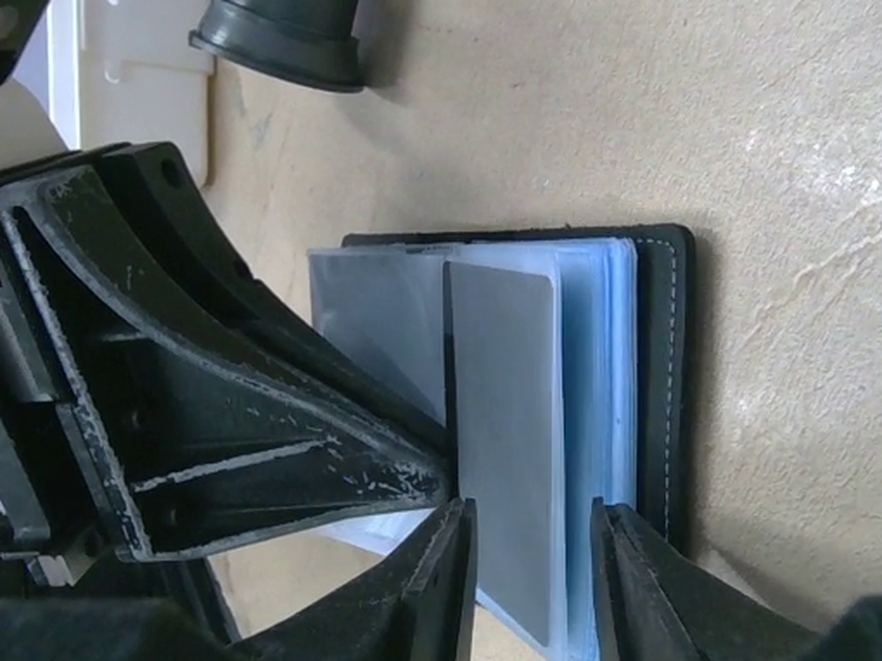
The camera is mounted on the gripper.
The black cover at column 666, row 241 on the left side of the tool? Nope
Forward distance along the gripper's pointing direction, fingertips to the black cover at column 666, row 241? 3.5 cm
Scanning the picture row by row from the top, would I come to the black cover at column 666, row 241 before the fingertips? Yep
